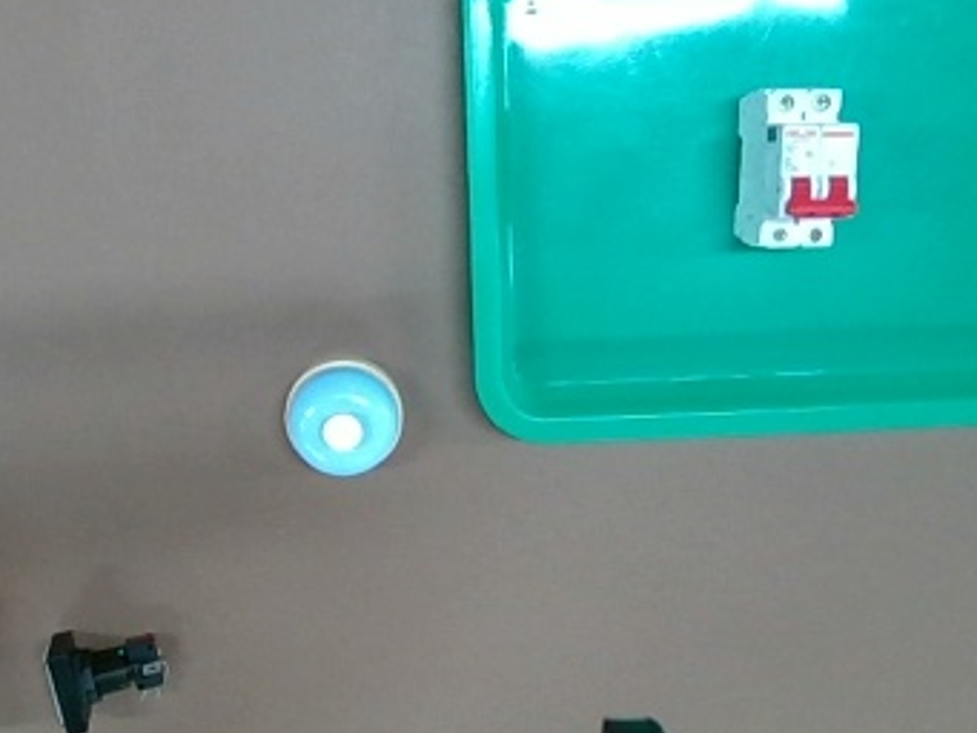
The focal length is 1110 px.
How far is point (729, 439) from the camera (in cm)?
61.3
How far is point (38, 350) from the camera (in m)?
0.615
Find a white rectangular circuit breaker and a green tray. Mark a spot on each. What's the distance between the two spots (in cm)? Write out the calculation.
White rectangular circuit breaker: at (795, 190), depth ≈ 52.0 cm
Green tray: at (975, 21), depth ≈ 56.7 cm
Offset across the image ≈ 14.7 cm
Depth offset = 56.7 - 52.0 = 4.7 cm
Total distance = √(offset across the image² + depth offset²) = √(14.7² + 4.7²) = 15.4 cm
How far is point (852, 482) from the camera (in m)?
0.615
